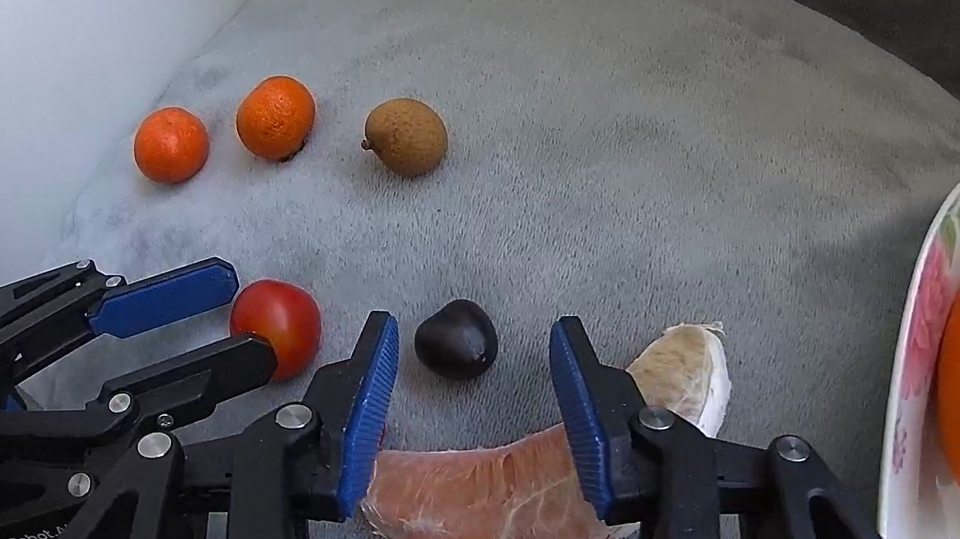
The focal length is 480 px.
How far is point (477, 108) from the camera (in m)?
0.182
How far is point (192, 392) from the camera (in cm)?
10.5
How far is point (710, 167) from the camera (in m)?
0.145
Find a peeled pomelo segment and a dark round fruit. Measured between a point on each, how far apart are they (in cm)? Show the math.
Peeled pomelo segment: pixel (511, 501), depth ≈ 9.9 cm
Dark round fruit: pixel (456, 350), depth ≈ 12.8 cm
Offset in the image plane ≈ 3.4 cm
Depth offset = 12.8 − 9.9 = 2.9 cm
Total distance = √(offset in the image plane² + depth offset²) = √(3.4² + 2.9²) = 4.5 cm
